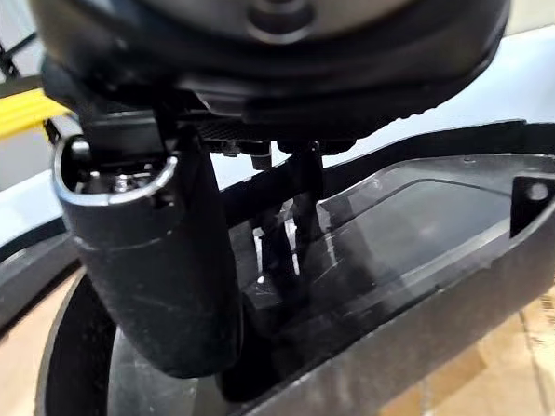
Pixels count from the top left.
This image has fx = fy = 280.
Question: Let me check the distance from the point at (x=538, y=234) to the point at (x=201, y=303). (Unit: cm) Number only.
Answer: 10.9

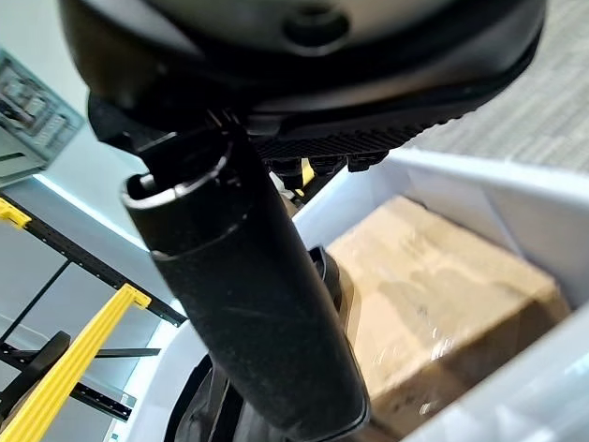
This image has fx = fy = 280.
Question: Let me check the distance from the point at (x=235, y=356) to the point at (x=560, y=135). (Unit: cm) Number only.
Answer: 118.0

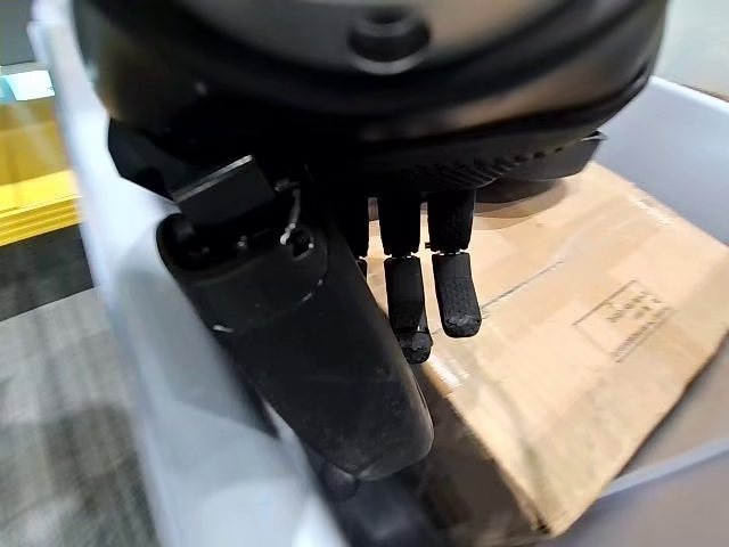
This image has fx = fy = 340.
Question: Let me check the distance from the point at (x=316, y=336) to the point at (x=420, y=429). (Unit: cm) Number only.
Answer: 4.5

